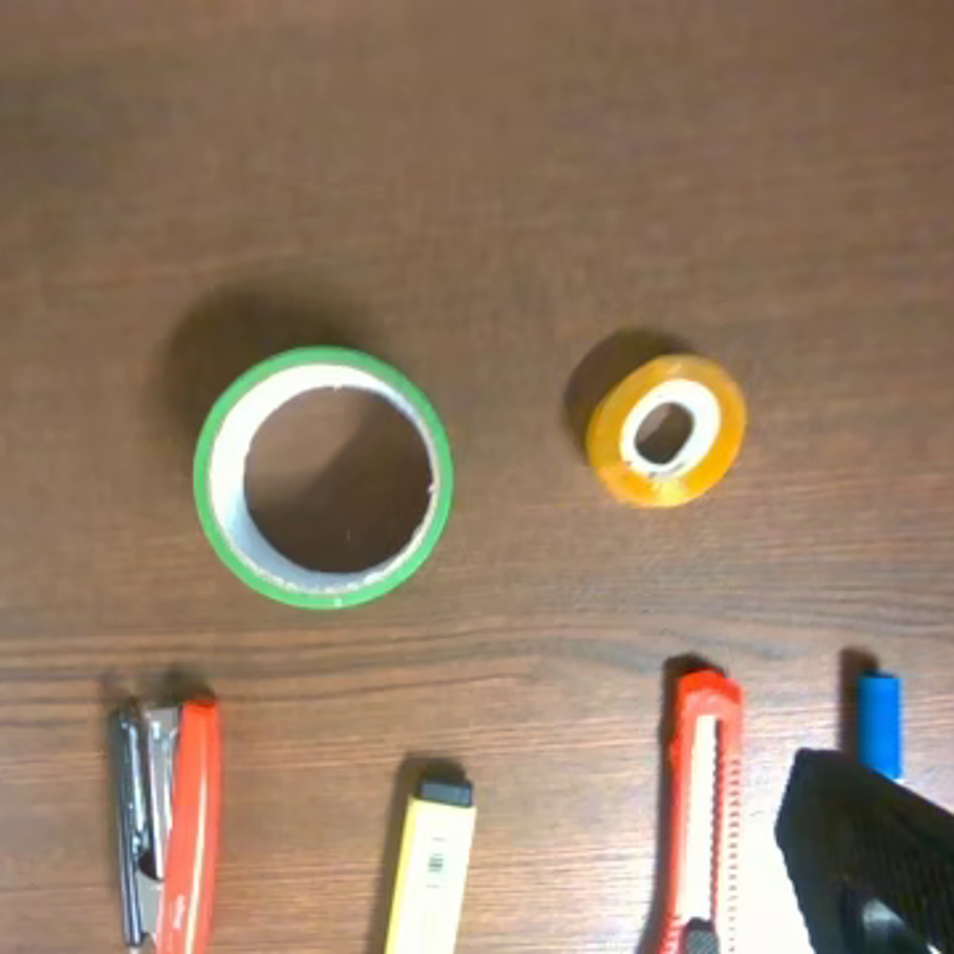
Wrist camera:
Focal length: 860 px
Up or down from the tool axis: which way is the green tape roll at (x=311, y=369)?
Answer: down
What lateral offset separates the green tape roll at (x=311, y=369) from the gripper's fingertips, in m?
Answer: left 0.024
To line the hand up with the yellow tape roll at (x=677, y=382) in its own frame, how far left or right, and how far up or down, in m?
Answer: right 0.110, down 0.030
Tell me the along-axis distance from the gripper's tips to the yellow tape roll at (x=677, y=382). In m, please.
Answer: 0.234
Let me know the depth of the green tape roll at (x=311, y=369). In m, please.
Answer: 0.302
